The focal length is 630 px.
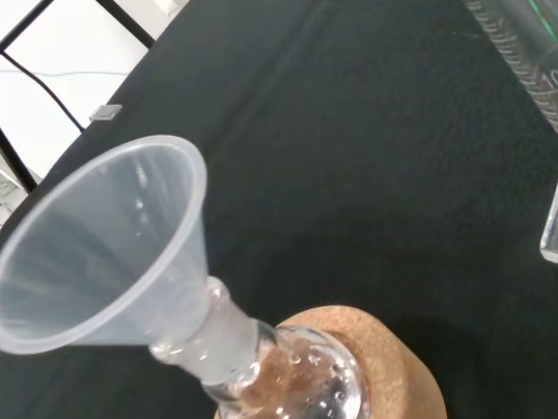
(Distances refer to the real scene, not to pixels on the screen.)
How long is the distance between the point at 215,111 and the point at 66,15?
1.965 metres

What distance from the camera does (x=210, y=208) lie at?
0.393 meters

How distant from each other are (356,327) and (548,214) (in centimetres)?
8.7

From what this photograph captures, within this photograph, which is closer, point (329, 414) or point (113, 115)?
point (329, 414)

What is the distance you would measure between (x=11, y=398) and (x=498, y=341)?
306 mm

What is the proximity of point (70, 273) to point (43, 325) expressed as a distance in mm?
23

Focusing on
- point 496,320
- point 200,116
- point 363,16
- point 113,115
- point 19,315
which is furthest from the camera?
point 113,115

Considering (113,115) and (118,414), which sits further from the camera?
(113,115)

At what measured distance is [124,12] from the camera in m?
1.097

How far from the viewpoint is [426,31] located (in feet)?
1.218

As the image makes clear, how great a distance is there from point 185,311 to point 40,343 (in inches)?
1.35

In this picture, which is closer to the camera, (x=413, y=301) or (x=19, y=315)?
(x=19, y=315)

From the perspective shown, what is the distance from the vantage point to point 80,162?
580mm

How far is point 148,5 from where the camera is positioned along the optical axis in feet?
9.677

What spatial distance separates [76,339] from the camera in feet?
0.446

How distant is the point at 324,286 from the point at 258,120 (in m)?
0.170

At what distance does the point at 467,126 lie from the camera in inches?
11.79

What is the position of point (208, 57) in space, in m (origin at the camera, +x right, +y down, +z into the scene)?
(-0.061, -0.132, 0.552)

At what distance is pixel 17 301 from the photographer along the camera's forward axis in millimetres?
161

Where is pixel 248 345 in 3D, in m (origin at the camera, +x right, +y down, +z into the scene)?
(-0.009, 0.040, 0.186)

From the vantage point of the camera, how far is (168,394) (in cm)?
30.9

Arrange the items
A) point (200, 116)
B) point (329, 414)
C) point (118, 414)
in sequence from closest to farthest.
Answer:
point (329, 414)
point (118, 414)
point (200, 116)

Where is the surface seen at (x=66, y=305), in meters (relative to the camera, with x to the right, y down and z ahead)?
(-0.057, 0.026, 0.172)
